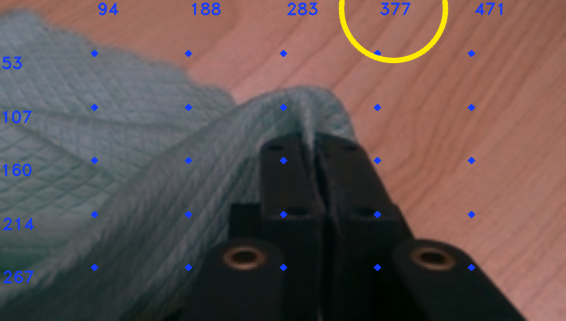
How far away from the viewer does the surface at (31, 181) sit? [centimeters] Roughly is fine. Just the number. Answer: 9
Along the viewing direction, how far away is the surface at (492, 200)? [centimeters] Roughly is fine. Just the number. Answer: 13
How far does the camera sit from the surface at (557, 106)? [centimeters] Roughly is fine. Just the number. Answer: 15
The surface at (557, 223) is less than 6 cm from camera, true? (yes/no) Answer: no
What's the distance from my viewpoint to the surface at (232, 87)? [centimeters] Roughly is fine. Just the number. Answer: 13
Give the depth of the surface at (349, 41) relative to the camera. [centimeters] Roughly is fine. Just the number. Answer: 15
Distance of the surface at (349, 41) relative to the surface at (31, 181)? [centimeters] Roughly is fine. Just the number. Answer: 9
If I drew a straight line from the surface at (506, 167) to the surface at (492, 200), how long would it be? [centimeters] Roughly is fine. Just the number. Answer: 1
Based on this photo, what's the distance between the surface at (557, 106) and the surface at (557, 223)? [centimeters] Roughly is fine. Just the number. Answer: 4
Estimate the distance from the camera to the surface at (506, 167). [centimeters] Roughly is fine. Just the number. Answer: 13
